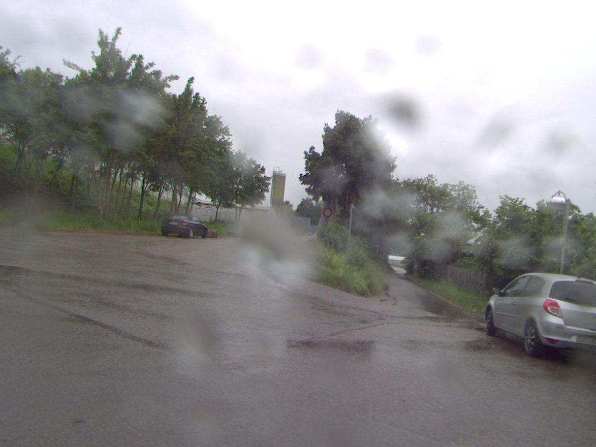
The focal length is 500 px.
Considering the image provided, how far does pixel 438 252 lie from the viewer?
1107 inches

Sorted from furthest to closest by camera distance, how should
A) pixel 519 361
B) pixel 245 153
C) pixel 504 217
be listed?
pixel 245 153 > pixel 504 217 > pixel 519 361

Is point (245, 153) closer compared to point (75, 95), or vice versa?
point (75, 95)

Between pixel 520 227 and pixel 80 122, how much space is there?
71.4 ft

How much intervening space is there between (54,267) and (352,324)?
719cm

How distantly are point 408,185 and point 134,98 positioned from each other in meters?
44.8

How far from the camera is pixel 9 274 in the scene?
10680 millimetres

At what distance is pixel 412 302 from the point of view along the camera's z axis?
18.8 metres

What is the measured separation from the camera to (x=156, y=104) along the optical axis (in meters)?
30.4

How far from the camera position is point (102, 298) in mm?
8808

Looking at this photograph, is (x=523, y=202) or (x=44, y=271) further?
(x=523, y=202)

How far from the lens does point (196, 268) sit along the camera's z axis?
15.8 meters

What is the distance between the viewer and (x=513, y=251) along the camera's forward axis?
16.5 metres

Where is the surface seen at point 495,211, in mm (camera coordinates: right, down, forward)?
(7753, -459, 19003)

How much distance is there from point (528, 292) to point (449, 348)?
219 cm

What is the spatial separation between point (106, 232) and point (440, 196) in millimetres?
45384

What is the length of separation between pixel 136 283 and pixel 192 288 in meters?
1.16

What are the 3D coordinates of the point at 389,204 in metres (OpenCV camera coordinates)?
(10.81, -2.08, 57.94)

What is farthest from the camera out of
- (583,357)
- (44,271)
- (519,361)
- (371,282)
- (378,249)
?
(378,249)

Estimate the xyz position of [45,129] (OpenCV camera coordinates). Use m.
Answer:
(-12.28, -4.43, 26.50)

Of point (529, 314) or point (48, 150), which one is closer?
point (529, 314)

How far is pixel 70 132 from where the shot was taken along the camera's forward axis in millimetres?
26724

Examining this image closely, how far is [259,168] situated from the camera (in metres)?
60.8
